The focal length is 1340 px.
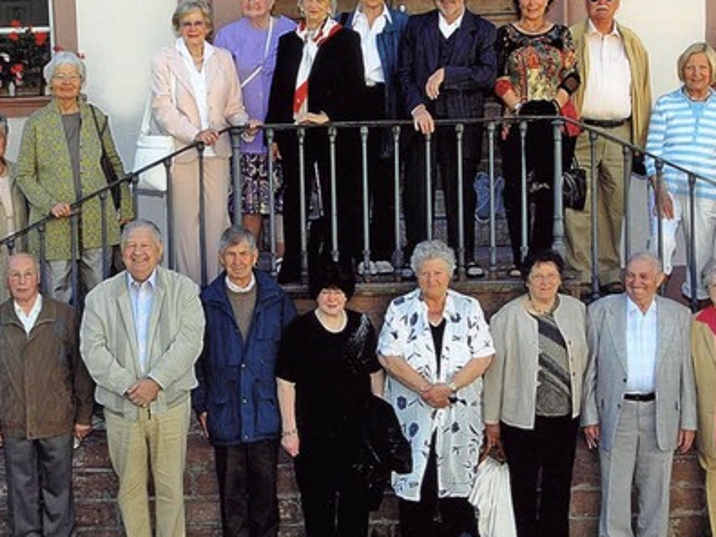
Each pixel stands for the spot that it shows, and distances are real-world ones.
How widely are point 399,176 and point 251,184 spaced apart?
0.82m

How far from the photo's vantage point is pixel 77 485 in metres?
6.52

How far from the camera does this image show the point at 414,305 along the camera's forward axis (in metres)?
6.10

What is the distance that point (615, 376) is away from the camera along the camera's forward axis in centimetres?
609

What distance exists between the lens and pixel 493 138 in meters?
6.82

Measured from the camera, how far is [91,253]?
6.93 metres

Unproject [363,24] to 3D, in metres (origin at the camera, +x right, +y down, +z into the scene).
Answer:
(0.03, -1.25, 6.87)

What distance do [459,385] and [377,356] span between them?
41cm

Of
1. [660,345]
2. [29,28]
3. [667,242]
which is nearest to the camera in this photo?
[660,345]

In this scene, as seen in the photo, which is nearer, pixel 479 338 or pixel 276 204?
pixel 479 338

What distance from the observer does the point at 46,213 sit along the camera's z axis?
6.78m

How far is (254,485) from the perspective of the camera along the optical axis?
6261 mm

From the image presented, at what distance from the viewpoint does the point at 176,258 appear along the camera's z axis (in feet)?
23.1

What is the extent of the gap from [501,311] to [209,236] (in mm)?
1740

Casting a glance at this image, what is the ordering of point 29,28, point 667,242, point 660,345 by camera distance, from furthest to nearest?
1. point 29,28
2. point 667,242
3. point 660,345

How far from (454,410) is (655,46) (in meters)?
3.63

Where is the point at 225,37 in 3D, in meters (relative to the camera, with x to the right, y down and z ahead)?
(-0.71, -1.24, 7.19)

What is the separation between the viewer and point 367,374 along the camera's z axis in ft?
20.1

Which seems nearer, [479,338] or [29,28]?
[479,338]

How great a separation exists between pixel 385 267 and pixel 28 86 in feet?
10.6

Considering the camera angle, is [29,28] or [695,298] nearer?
[695,298]

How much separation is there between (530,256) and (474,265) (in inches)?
14.2

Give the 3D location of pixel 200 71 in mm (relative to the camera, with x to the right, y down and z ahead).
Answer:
(-809, -1009, 6897)
